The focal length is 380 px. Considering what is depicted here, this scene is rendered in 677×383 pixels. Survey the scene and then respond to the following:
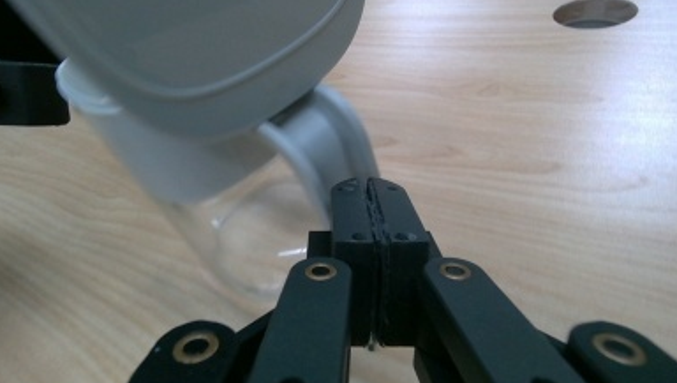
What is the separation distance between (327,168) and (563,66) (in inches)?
7.76

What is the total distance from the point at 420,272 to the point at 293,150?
0.05 meters

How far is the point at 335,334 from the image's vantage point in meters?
0.06

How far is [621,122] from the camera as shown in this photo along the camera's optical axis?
191 millimetres

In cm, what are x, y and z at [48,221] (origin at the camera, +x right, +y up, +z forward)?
(-19.2, -2.0, 25.0)

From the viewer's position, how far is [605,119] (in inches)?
7.69

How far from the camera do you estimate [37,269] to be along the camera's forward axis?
0.22 m

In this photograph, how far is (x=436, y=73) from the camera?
263 millimetres

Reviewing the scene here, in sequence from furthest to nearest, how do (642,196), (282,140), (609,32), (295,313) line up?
(609,32) → (642,196) → (282,140) → (295,313)

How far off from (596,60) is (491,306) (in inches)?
9.20

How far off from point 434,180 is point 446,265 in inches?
4.84

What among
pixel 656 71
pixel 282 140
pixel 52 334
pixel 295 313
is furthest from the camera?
pixel 656 71

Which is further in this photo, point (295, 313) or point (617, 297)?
point (617, 297)

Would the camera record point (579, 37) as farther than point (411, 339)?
Yes

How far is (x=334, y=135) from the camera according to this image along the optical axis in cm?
11.7

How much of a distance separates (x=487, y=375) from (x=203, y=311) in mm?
149

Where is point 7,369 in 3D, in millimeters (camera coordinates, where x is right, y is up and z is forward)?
(-152, -82, 174)

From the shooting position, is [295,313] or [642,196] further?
[642,196]

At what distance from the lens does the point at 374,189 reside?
0.366ft

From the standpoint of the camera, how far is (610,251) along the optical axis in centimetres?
14.6

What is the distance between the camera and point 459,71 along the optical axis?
0.844 feet

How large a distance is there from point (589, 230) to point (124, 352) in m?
0.20

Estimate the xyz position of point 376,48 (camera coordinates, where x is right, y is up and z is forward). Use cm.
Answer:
(3.1, 11.6, 31.0)
